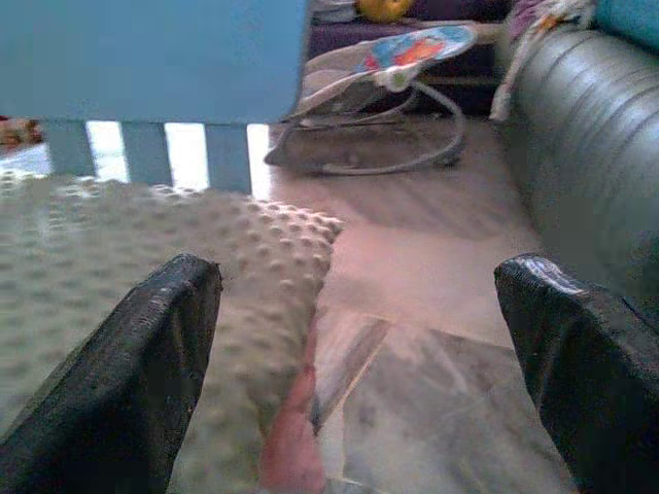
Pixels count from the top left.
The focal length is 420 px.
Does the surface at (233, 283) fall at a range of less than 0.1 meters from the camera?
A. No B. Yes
A.

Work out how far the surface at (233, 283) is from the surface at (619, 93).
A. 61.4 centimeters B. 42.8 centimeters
A.

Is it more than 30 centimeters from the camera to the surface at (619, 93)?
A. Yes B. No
A.

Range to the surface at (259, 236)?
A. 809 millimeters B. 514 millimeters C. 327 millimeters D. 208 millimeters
C.

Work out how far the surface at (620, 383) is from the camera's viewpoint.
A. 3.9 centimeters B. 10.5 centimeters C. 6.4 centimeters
C.

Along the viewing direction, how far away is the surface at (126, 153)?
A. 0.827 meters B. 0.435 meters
B.

